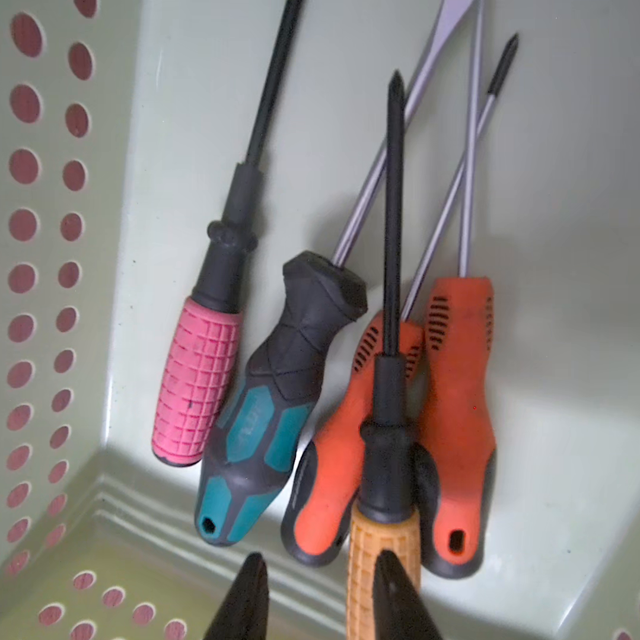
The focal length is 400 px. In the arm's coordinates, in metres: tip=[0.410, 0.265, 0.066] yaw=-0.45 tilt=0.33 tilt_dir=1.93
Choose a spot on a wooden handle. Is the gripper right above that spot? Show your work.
Wooden handle: at (361, 609)
Where the gripper would land: (345, 532)
Offset right in the picture ≈ 0.006 m
Offset up in the picture ≈ -0.018 m
Picture right, in the arm's axes = (cos(yaw), sin(yaw)) = (cos(-0.45), sin(-0.45)) = (0.900, -0.435)
Picture up, in the arm's axes = (-sin(yaw), cos(yaw)) = (0.435, 0.900)
Move = offset right · picture right + offset up · picture up = 0.006 · (0.900, -0.435) + (-0.018) · (0.435, 0.900) = (-0.002, -0.019) m
Target = tip + move = (0.410, 0.265) + (-0.002, -0.019) = (0.408, 0.246) m
Length of the move = √((-0.002)² + (-0.019)²) = 0.019 m
Lined up (within 0.02 m)? 0.019 < 0.02, so yes
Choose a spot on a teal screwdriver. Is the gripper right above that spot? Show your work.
Teal screwdriver: at (250, 446)
Where the gripper would land: (345, 532)
Offset right in the picture ≈ -0.032 m
Offset up in the picture ≈ 0.016 m
Picture right, in the arm's axes = (cos(yaw), sin(yaw)) = (cos(-0.45), sin(-0.45)) = (0.900, -0.435)
Picture up, in the arm's axes = (-sin(yaw), cos(yaw)) = (0.435, 0.900)
Move = offset right · picture right + offset up · picture up = -0.032 · (0.900, -0.435) + 0.016 · (0.435, 0.900) = (-0.022, 0.028) m
Target = tip + move = (0.410, 0.265) + (-0.022, 0.028) = (0.388, 0.293) m
Length of the move = √((-0.022)² + 0.028²) = 0.036 m
Lined up (within 0.02 m)? 0.036 ≥ 0.02, so no
